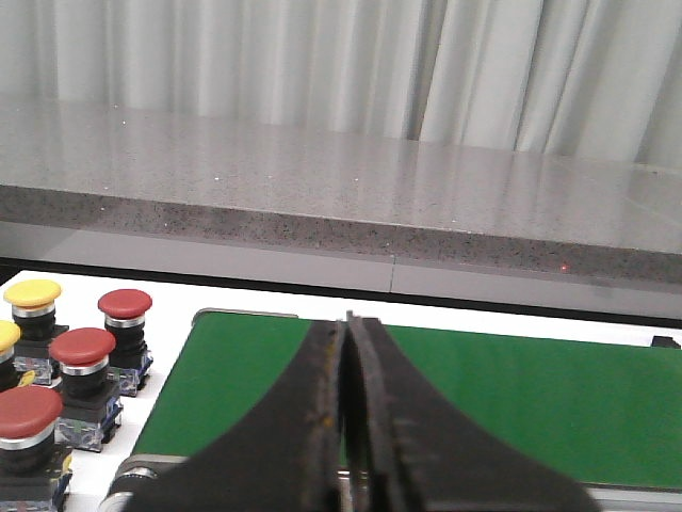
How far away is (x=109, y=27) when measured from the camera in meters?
1.04

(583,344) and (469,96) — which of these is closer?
(583,344)

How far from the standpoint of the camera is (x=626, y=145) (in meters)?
1.14

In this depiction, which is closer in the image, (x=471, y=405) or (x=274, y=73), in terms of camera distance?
(x=471, y=405)

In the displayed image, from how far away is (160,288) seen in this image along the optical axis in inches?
22.67

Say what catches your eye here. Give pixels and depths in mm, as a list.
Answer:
- red button (124, 304): 388 mm
- yellow button (32, 296): 386 mm

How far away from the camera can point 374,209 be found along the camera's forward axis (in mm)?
613

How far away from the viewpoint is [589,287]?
2.003ft

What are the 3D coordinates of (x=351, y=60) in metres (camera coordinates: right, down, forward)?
(0.018, -0.347, 1.057)

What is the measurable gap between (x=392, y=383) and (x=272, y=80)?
1.06 m

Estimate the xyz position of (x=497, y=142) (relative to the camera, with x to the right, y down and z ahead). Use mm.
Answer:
(326, -189, 1103)

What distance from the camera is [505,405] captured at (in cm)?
33.4

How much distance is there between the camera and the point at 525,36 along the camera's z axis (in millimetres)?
1020

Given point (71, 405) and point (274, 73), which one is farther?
point (274, 73)

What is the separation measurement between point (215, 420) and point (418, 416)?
0.24 m

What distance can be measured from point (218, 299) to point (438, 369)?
0.938 feet

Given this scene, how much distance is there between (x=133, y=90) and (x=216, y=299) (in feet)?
2.29

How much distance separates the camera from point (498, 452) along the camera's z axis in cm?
6.5
